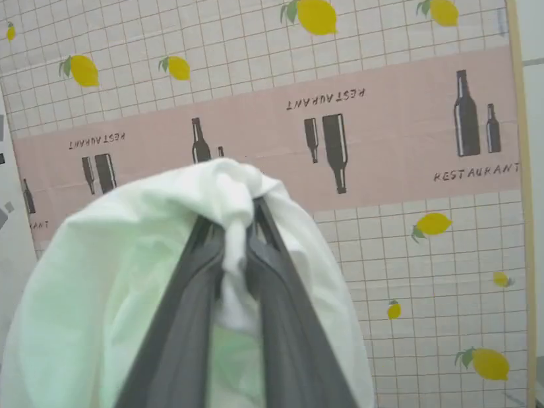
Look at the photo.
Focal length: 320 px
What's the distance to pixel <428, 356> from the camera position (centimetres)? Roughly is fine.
81 centimetres.
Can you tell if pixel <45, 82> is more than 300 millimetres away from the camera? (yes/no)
Yes.
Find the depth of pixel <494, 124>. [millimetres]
687 millimetres.
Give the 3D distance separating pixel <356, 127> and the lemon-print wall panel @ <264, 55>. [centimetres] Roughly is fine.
26 centimetres.
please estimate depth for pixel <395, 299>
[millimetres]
767 millimetres.
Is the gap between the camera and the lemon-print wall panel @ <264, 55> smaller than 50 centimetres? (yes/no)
No.
